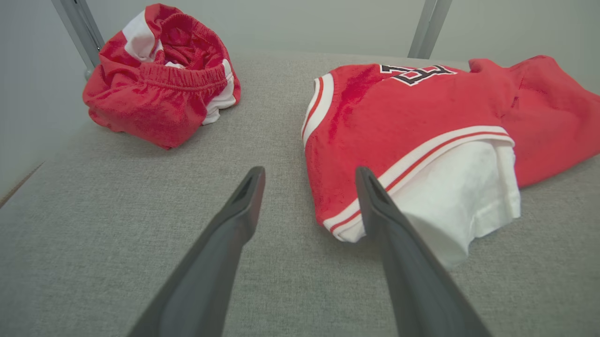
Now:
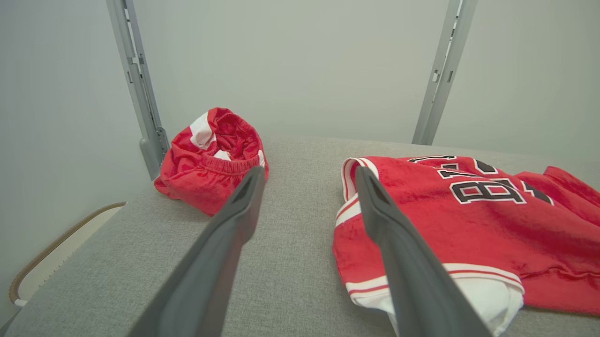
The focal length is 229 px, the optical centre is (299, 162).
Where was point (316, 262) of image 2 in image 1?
[309, 196]
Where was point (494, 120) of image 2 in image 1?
[497, 34]
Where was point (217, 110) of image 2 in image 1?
[160, 8]
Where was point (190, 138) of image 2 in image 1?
[124, 47]
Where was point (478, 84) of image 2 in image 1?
out of view
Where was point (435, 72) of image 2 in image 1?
out of view
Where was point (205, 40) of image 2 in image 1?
out of view
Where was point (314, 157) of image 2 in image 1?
[298, 73]
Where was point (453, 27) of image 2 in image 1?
out of view
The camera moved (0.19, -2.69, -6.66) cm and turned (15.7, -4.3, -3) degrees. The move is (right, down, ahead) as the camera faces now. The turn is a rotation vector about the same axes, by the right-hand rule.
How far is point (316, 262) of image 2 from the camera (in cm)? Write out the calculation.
Match in image 1: (309, 196)
Lens distortion: small
Corrected for the turn = (309, 196) rotated by (-15.7, 4.3, 3) degrees = (324, 266)
Shift in x = 324 - 316 = 8 px, too small to triangulate
Depth by eye ~ 24.2 cm
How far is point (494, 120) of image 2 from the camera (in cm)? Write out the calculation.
Match in image 1: (497, 34)
Lens distortion: too large to triangulate
Depth by eye ~ 75.6 cm
